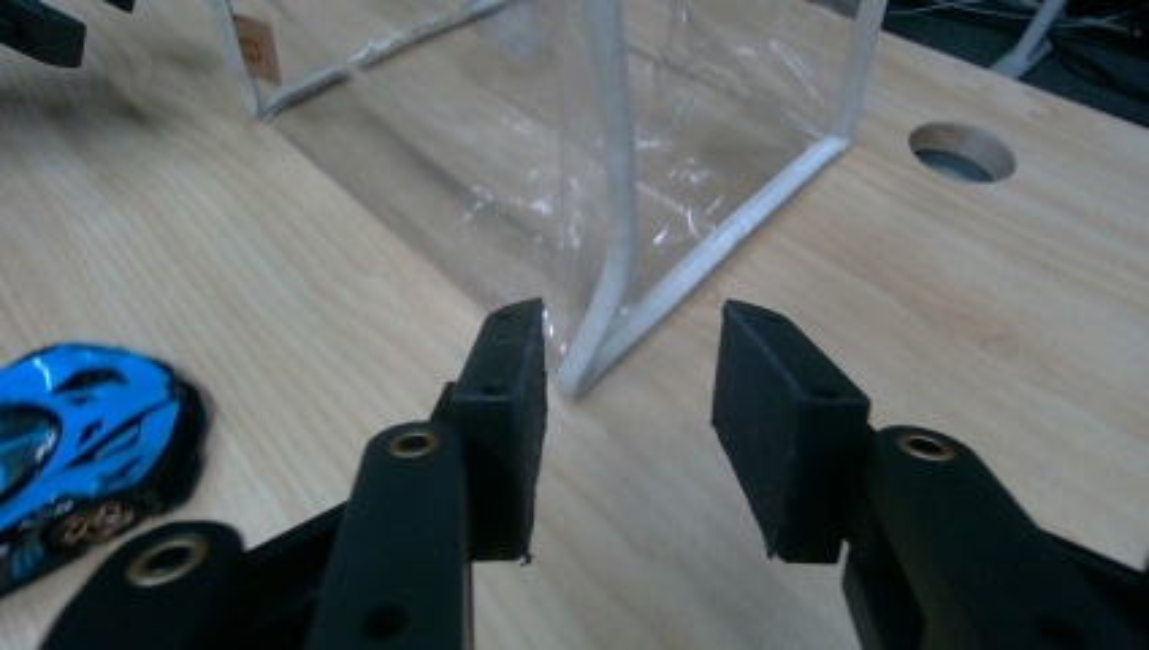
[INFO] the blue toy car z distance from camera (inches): 7.0
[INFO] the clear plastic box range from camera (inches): 13.3
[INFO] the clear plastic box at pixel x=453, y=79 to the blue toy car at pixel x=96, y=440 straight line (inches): 9.8
